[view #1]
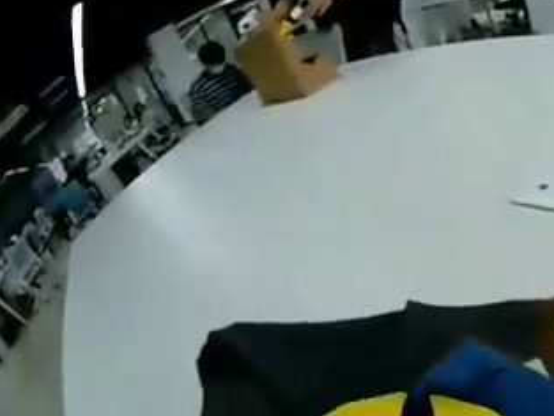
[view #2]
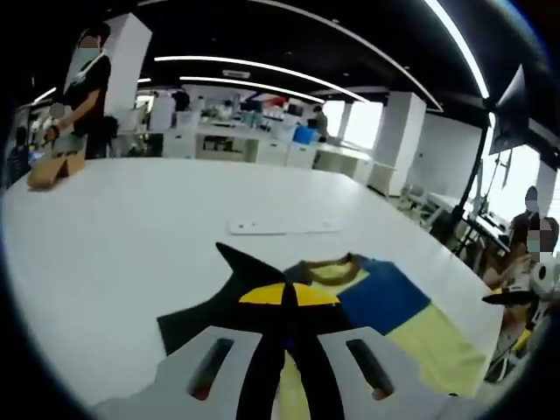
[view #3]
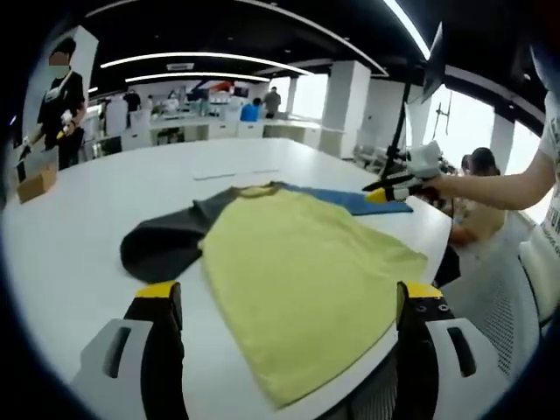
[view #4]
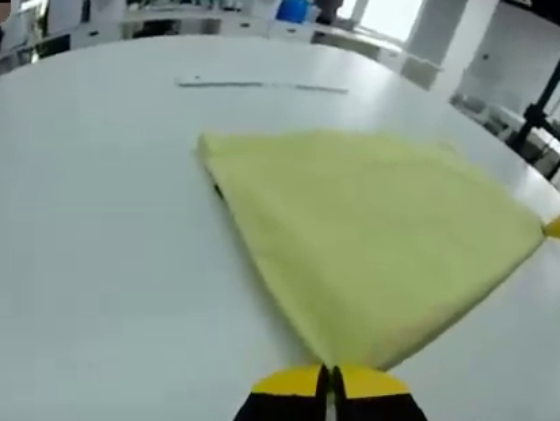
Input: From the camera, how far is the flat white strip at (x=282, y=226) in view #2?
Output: ~45.5 centimeters
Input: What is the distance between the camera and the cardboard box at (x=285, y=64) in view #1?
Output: ~104.6 centimeters
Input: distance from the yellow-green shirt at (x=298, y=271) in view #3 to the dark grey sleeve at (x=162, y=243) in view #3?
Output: ~21.9 centimeters
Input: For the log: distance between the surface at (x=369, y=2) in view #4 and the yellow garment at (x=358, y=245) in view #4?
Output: ~640.3 centimeters
